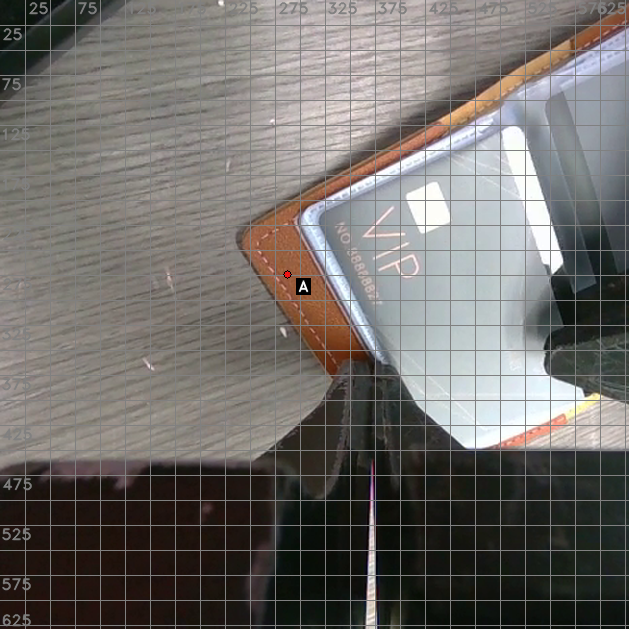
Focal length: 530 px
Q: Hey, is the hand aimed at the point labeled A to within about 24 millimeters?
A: Nope
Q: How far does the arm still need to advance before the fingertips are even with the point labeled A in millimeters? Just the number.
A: 12
